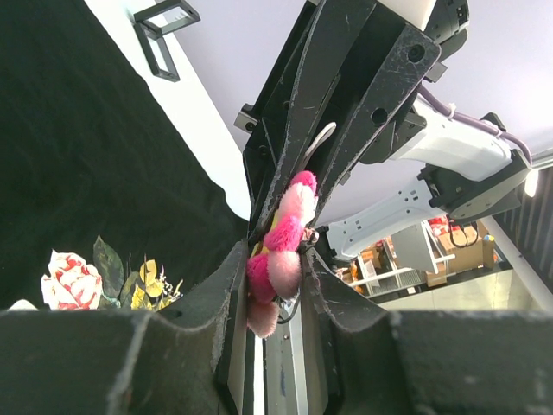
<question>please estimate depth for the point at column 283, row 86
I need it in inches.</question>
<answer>7</answer>
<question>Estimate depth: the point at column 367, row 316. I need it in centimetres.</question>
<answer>7</answer>
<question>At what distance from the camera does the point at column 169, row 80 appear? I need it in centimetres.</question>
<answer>50</answer>
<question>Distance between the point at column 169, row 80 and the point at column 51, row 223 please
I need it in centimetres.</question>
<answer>35</answer>
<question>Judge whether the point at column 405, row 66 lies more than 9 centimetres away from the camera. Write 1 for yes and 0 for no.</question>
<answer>1</answer>
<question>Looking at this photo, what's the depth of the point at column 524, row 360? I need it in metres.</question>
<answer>0.03</answer>
